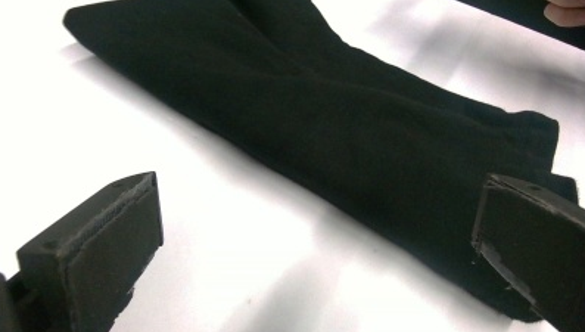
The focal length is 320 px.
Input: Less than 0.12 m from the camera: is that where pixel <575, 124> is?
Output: Nope
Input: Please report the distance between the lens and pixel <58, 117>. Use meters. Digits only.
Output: 0.192
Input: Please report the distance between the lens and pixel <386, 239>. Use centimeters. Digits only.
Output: 18.0
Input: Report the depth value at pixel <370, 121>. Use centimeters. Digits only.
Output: 21.1
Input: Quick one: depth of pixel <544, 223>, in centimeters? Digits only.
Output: 7.2
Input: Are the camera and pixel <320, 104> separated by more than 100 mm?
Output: Yep
